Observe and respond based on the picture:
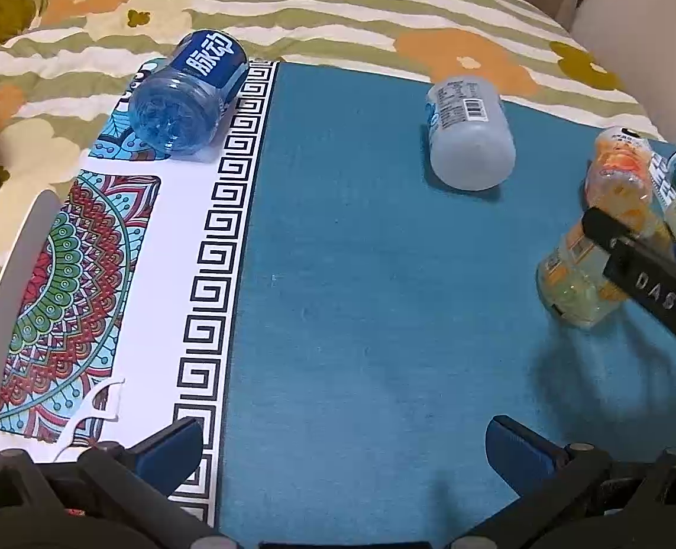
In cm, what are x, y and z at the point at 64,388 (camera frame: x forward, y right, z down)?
(19.1, -14.2, 5.6)

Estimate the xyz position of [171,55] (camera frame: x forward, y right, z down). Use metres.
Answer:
(0.264, -0.114, -0.154)

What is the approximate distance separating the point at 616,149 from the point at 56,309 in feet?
1.366

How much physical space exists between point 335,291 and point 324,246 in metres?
0.031

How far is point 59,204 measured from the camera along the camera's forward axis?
0.236 metres

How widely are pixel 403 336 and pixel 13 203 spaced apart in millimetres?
540

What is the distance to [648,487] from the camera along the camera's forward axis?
0.067 m

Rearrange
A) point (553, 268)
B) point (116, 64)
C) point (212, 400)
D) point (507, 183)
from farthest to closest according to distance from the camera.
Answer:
1. point (116, 64)
2. point (507, 183)
3. point (553, 268)
4. point (212, 400)

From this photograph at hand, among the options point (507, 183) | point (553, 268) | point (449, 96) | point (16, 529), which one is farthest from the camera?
point (507, 183)

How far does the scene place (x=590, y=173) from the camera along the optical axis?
12.17 inches

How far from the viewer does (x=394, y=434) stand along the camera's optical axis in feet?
0.687

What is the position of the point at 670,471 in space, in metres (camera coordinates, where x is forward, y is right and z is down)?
(0.071, 0.075, 0.042)

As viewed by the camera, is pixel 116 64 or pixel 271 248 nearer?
pixel 271 248

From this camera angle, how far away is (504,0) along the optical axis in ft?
3.423

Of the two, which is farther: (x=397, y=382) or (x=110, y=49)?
(x=110, y=49)

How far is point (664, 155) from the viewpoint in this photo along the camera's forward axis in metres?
0.425

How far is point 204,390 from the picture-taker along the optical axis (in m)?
0.208

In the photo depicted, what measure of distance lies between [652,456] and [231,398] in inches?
10.42

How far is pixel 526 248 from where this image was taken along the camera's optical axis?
28.9 centimetres

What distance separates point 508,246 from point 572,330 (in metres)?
0.072

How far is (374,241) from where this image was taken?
271 mm

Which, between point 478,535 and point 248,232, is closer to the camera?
point 478,535

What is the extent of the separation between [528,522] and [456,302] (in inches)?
7.89
